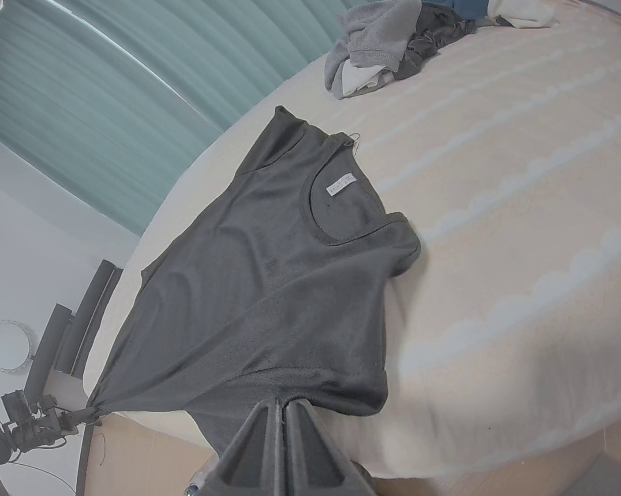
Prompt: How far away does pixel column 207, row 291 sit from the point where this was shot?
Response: 284 mm.

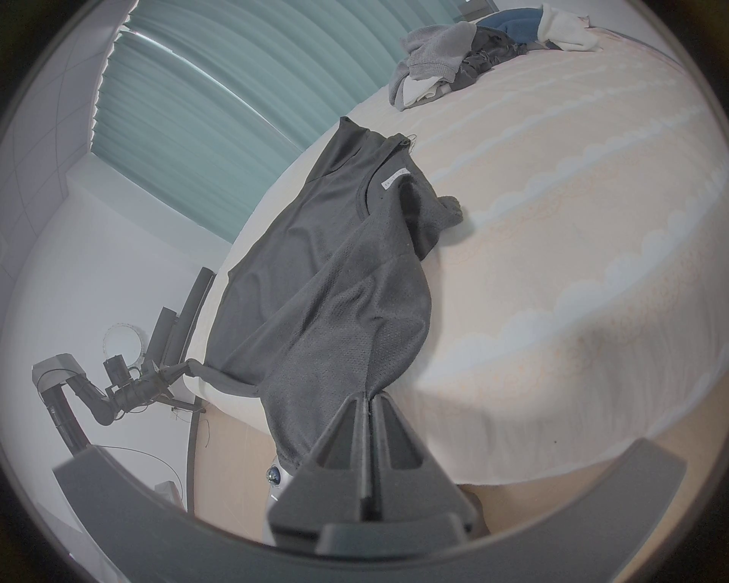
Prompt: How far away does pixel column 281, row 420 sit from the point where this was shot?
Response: 143 mm.

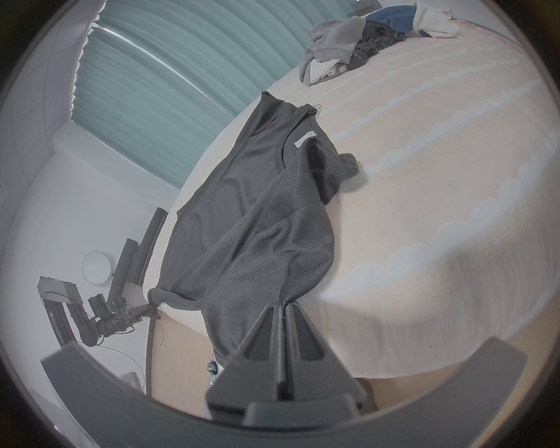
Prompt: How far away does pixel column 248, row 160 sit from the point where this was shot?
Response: 293 mm.

